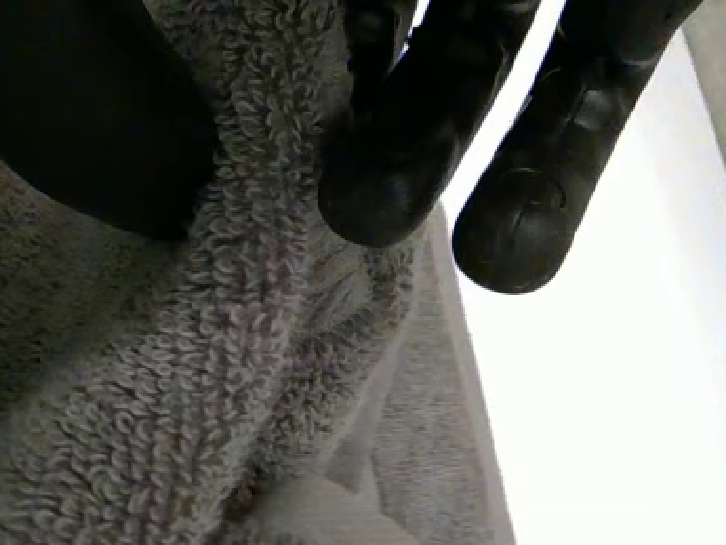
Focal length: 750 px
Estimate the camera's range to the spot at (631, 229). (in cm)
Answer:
49.4 centimeters
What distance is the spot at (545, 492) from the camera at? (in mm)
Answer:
326 millimeters
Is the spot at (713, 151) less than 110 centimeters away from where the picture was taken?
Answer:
yes
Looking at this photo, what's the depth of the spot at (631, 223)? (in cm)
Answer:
49.8 centimeters
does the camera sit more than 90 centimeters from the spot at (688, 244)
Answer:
no
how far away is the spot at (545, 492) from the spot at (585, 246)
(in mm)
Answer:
163 millimeters
